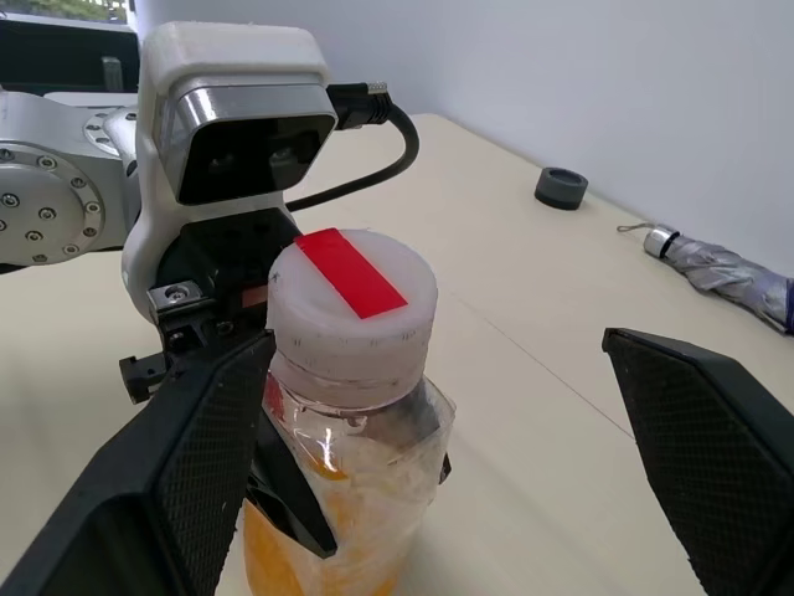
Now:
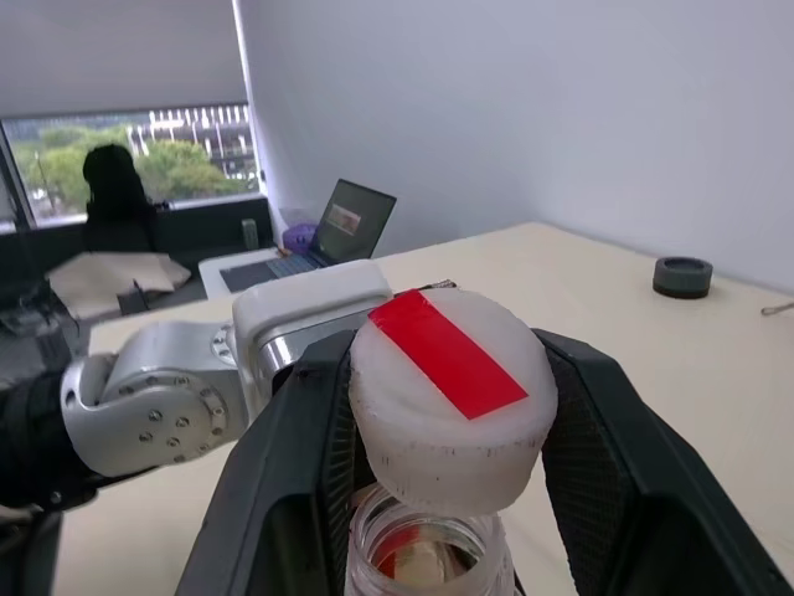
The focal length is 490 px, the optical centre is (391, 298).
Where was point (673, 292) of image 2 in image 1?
[551, 201]
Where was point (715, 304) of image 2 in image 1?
[583, 218]
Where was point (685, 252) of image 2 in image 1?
[567, 165]
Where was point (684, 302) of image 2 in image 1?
[558, 212]
